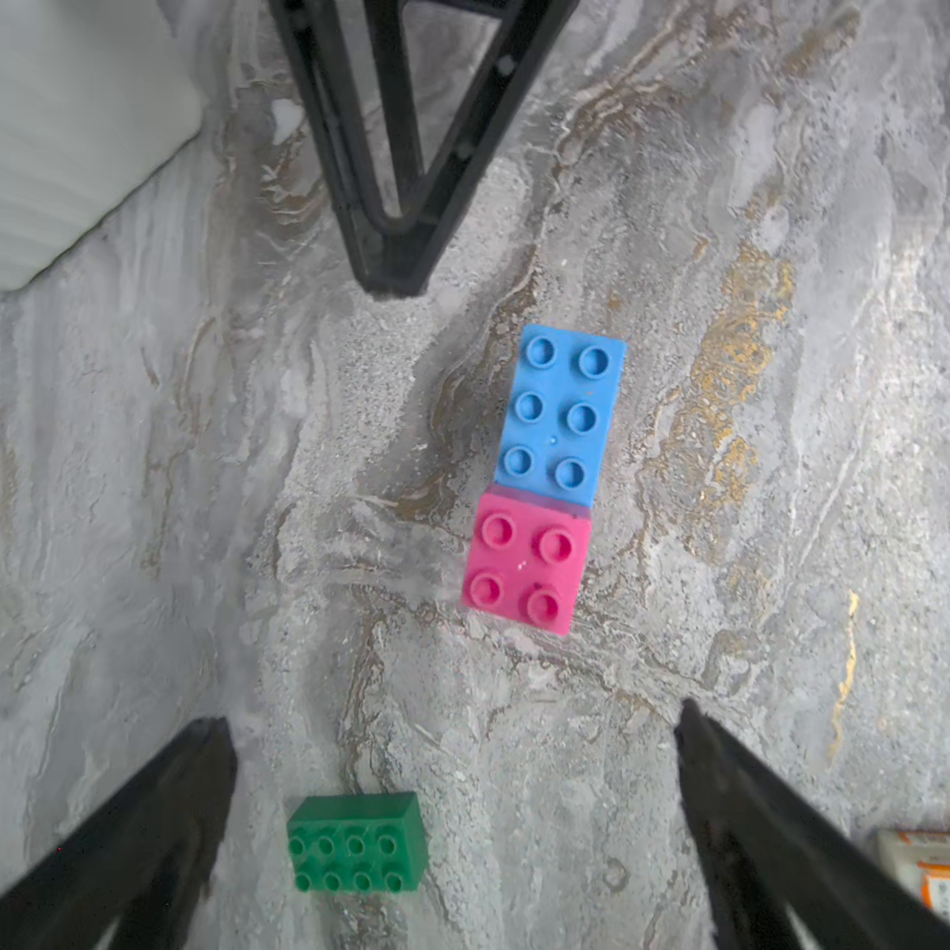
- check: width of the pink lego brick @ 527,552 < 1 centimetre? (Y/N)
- N
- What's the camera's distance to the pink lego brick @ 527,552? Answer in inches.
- ~5.7 inches
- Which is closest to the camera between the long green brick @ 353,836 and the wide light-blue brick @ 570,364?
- the wide light-blue brick
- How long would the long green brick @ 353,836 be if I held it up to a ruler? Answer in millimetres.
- ~68 millimetres
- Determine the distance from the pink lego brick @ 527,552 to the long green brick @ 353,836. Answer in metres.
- ~0.190 metres
